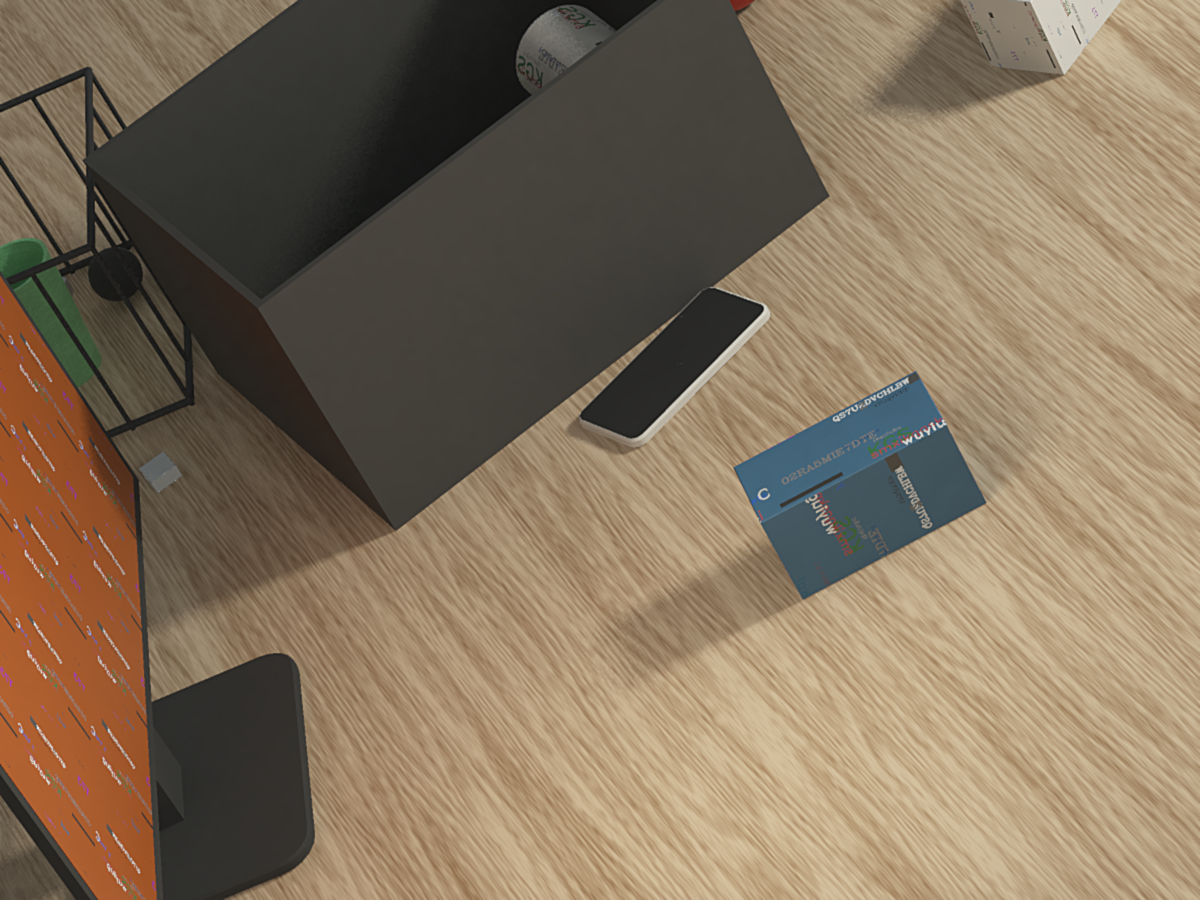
### What is the distance between the phone at <674, 366> and the box at <859, 485>, measured point to point?
Approximately 1.0 feet

### Camera-to-phone at <674, 366> range?
Approximately 11.2 feet

### How far does the block at <160, 472> lie from the point of view of this shot?
Approximately 11.7 feet

### Find the distance between the box at <859, 485> and the camera.
Approximately 10.3 feet

### How far from the camera would you say the spot at pixel <890, 30> is?
Approximately 11.8 feet

### Could you estimate how far the spot at pixel <273, 657> is from the camera?
Approximately 11.0 feet

